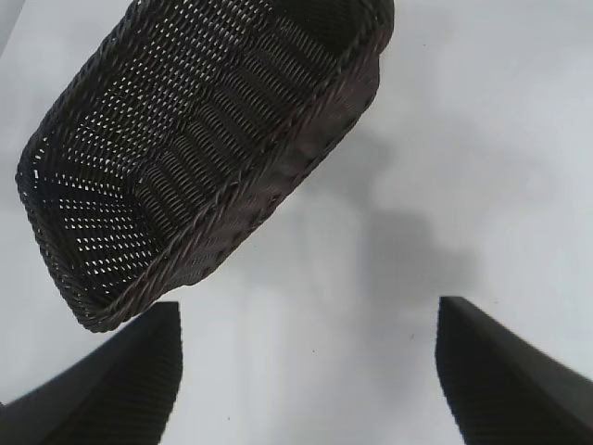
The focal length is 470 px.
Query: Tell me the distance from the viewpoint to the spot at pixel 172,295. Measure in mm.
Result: ~408 millimeters
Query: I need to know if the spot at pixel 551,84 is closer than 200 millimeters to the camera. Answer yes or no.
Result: No
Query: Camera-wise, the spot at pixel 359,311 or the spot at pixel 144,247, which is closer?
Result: The spot at pixel 359,311
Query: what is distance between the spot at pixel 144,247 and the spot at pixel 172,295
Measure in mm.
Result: ~47 millimeters
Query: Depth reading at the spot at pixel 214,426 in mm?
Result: ~359 millimeters
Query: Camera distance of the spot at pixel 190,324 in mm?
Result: ~393 millimeters
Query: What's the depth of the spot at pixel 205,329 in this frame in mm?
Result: ~386 millimeters
